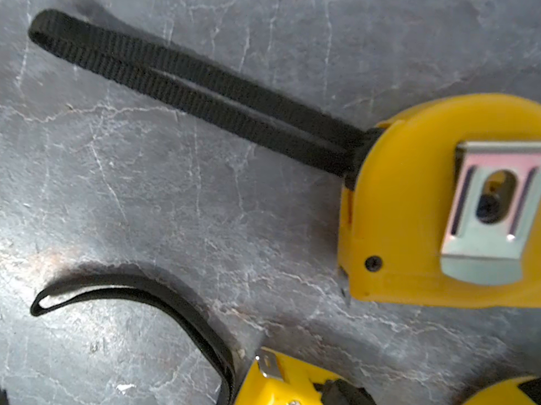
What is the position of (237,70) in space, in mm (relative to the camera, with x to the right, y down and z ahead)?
(-11, -40, 122)

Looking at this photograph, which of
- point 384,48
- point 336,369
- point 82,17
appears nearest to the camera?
point 82,17

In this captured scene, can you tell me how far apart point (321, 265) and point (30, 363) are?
11.9 cm

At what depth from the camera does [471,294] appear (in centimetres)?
12.2

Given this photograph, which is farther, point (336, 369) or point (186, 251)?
point (336, 369)

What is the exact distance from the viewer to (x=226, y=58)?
121 millimetres

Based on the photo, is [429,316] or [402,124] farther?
[429,316]

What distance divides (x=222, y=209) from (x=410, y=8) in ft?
0.264

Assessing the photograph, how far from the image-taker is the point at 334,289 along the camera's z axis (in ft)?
0.479

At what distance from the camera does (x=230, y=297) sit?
0.456 ft

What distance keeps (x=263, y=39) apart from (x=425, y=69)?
51 millimetres

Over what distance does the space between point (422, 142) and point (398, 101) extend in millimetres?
27

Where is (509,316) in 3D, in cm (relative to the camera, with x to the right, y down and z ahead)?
(8.0, 3.8, 16.2)

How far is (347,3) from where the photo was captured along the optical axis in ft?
0.411

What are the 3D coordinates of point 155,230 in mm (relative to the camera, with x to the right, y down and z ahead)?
(-41, 9, 127)

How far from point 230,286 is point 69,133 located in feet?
0.252

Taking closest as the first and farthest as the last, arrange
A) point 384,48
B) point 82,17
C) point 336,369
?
point 82,17, point 384,48, point 336,369

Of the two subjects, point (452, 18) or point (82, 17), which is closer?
point (82, 17)

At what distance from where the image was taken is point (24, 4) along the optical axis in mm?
103

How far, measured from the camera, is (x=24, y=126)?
110 millimetres

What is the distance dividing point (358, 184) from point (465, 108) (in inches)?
1.17

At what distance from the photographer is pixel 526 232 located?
11.7 cm

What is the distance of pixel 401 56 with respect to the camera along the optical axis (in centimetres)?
13.2
